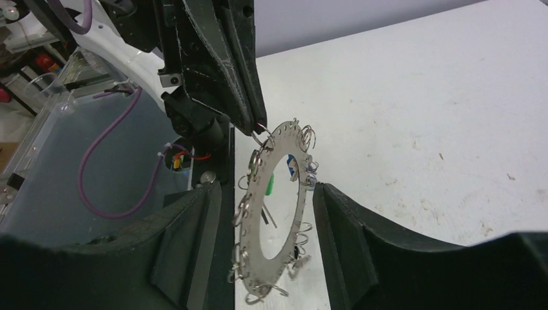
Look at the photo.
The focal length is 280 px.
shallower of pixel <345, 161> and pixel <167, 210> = pixel <167, 210>
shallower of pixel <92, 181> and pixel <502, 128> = pixel <502, 128>
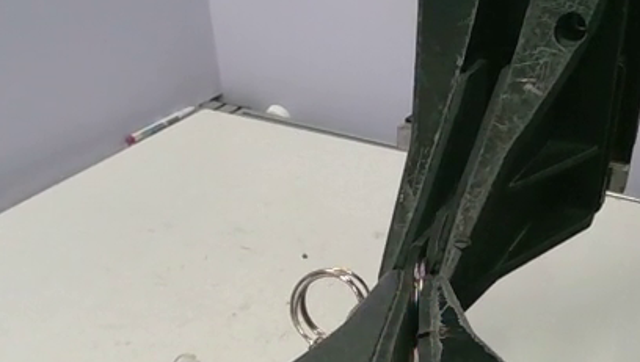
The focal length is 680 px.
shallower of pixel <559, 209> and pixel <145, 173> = pixel <559, 209>
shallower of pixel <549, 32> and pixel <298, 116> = pixel <549, 32>
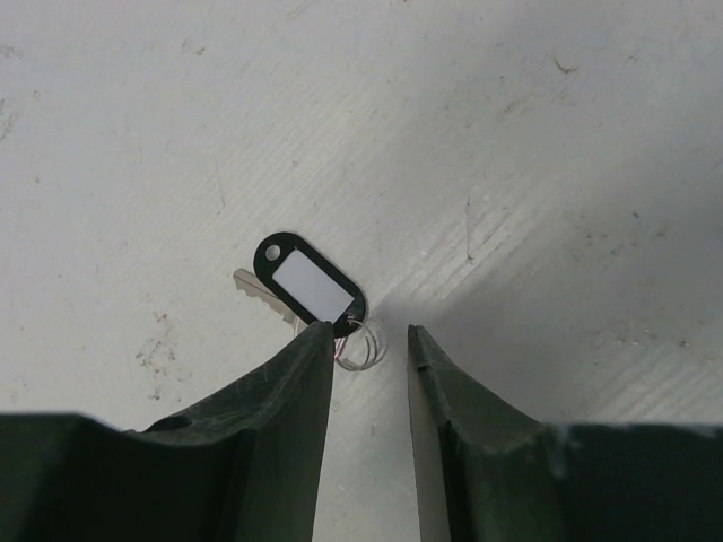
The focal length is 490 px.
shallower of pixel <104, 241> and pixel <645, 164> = pixel <645, 164>
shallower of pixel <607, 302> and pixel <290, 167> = pixel <607, 302>
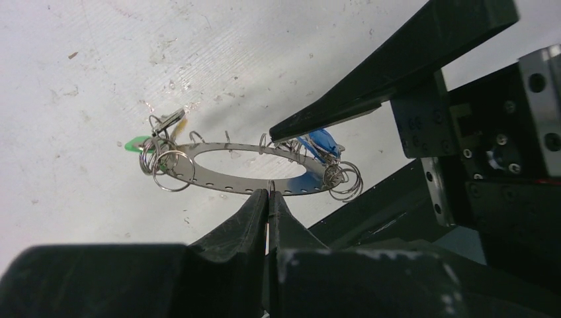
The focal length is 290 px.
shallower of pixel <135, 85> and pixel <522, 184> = pixel <522, 184>
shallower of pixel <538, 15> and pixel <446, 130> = pixel <446, 130>
